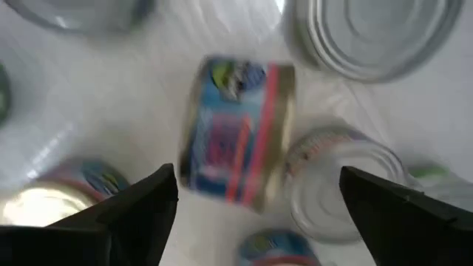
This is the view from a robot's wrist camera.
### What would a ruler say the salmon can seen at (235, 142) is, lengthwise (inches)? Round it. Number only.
3

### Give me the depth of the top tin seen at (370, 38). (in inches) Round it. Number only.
5

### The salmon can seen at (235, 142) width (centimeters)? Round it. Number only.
5

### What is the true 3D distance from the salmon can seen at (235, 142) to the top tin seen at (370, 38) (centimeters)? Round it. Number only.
10

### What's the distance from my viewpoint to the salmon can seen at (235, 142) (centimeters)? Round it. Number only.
10

